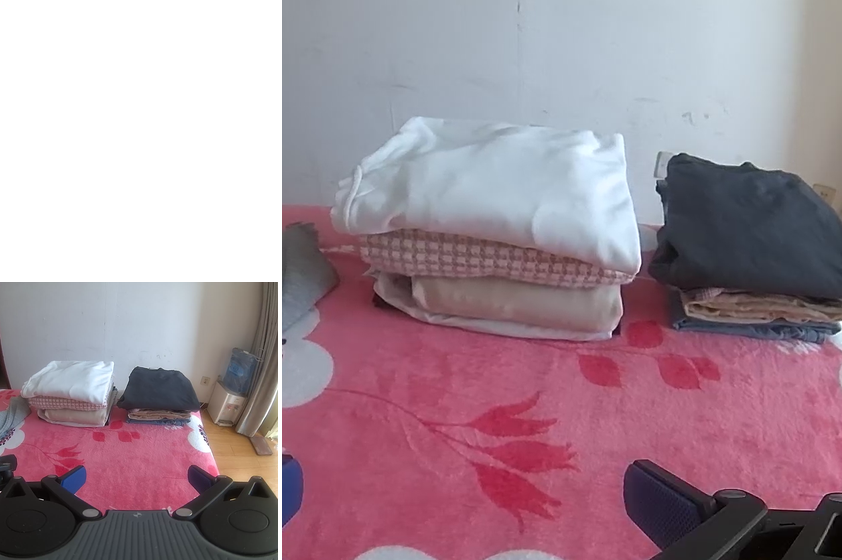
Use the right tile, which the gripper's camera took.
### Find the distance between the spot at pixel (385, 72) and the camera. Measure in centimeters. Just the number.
128.2

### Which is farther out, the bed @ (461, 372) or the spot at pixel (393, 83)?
spot at pixel (393, 83)

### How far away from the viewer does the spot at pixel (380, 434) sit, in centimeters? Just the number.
42.6

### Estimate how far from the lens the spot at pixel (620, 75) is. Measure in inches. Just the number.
50.8

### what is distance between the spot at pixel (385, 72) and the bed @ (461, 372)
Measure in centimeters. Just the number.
110.3

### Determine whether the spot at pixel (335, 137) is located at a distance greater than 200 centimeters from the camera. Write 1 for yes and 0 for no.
0

